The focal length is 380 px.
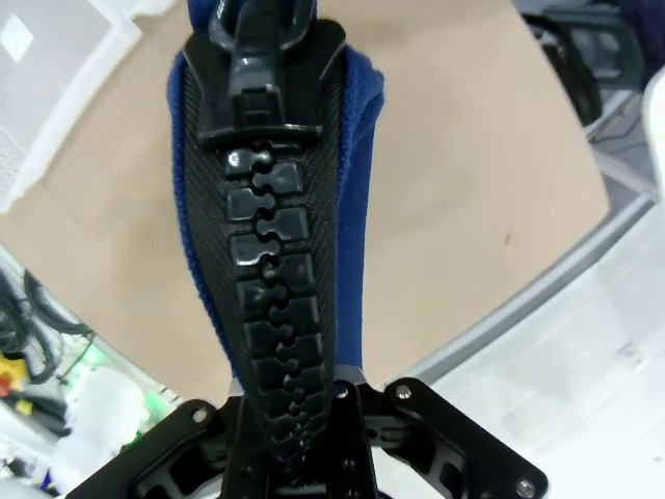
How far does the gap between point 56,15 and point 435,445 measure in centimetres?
44.6

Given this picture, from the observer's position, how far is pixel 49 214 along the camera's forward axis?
323mm

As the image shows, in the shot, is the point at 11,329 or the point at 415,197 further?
the point at 11,329

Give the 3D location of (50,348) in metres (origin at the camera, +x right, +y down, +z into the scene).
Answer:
(-0.471, 0.150, 0.515)

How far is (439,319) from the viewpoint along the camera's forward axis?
0.404 meters

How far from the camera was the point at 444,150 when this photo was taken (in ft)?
1.078

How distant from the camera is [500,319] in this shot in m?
1.308

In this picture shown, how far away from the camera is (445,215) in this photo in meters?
0.356

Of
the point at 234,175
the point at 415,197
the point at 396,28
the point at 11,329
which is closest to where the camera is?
the point at 234,175

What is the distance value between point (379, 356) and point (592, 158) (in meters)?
0.324

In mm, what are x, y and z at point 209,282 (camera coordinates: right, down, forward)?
(-24, 4, 75)

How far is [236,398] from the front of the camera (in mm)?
106

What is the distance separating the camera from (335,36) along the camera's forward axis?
2.96 inches

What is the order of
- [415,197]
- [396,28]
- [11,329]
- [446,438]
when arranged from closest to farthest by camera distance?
[446,438] → [396,28] → [415,197] → [11,329]

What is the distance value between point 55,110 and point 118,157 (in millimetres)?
93

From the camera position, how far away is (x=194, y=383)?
1.362 ft

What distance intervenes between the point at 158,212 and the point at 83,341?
336 mm

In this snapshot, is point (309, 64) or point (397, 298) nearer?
point (309, 64)

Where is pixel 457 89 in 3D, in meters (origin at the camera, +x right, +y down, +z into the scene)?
(0.117, -0.152, 0.301)

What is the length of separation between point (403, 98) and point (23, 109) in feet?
1.261

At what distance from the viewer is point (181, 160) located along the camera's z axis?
0.238 feet

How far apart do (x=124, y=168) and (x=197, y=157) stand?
11.99 inches

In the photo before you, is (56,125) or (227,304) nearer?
(227,304)
